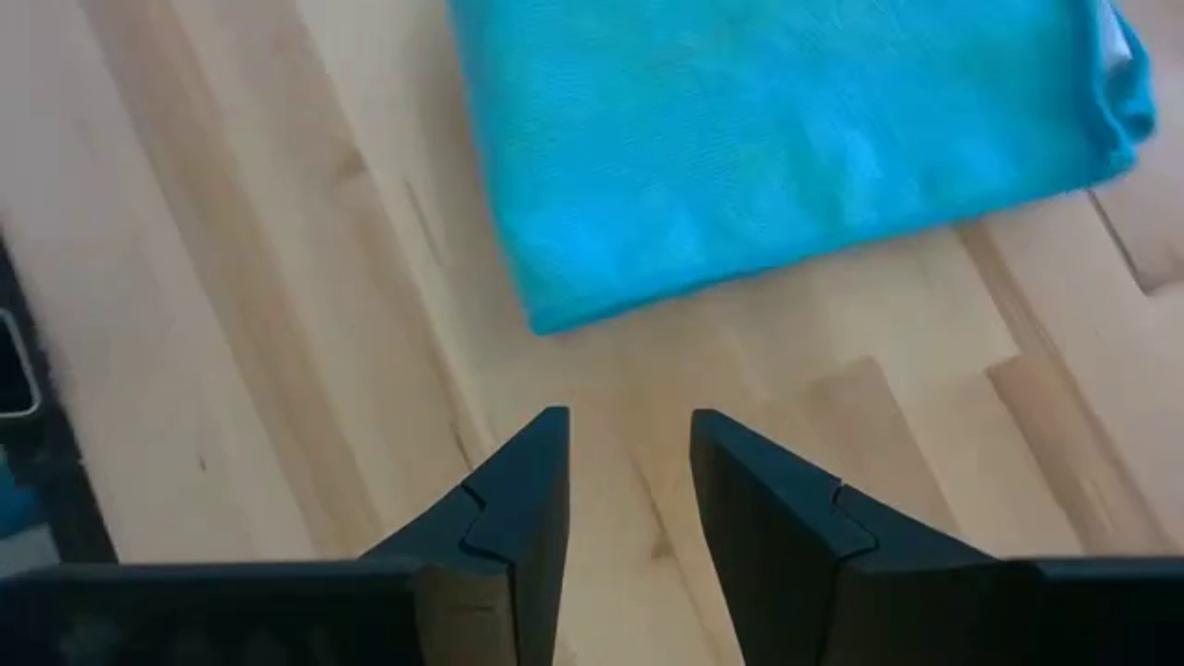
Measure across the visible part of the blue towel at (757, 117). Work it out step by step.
True span ≈ 19.6 cm
Endpoints: (483, 169), (1140, 46)
Apparent span = √((1140 − 483)² + (169 − 46)²) = 668 px
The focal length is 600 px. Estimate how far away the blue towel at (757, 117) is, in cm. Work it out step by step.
Depth = focal length × true span / apparent span = 600 × 19.6 / 668 = 17.6 cm
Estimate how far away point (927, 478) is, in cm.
19.5
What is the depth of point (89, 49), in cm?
23.3
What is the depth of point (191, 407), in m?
0.217
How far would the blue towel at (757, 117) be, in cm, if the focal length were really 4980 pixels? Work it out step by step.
Depth = focal length × true span / apparent span = 4980 × 19.6 / 668 = 146.1 cm
